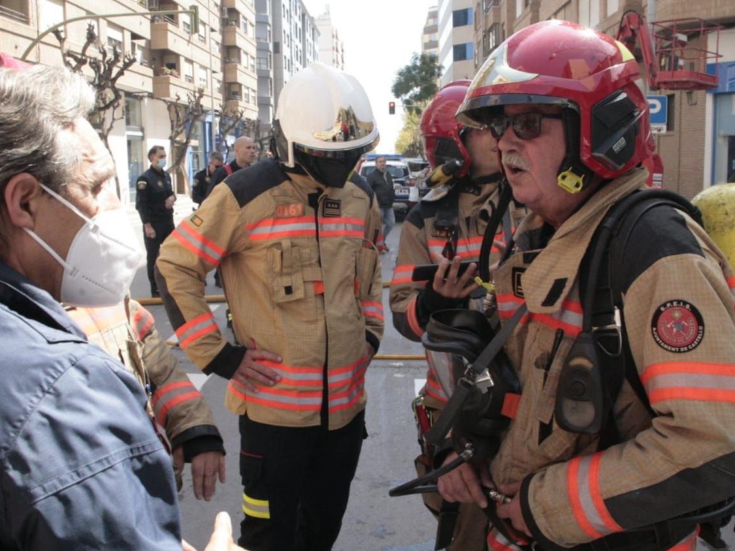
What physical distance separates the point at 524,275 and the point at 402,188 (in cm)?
2373

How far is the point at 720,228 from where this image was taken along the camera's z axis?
2.08 meters

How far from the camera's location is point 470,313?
78.4 inches

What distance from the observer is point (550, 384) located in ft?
5.66

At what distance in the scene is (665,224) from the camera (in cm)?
159

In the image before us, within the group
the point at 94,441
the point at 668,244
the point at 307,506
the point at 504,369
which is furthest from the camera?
the point at 307,506

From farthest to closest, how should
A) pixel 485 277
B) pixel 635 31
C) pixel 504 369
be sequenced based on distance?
pixel 635 31 → pixel 485 277 → pixel 504 369

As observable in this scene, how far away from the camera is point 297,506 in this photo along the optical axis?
2740mm

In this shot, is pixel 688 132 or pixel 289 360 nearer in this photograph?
pixel 289 360

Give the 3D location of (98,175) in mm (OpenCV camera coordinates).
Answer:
(-512, -191, 1339)

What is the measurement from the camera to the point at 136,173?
123ft

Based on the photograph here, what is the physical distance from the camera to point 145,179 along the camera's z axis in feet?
32.1

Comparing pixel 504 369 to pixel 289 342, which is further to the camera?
pixel 289 342

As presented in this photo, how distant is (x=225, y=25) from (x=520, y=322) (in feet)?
198

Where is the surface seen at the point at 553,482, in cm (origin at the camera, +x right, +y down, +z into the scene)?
(41, 46, 162)

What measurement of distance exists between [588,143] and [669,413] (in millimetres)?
652

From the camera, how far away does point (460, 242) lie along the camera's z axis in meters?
3.02

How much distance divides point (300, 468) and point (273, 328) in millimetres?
533

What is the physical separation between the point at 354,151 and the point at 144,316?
3.23 feet

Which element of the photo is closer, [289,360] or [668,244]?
[668,244]

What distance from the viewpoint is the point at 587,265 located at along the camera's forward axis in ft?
5.59

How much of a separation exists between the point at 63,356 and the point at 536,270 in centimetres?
113

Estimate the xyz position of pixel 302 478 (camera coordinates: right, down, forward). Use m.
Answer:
(-0.25, 0.78, 2.75)
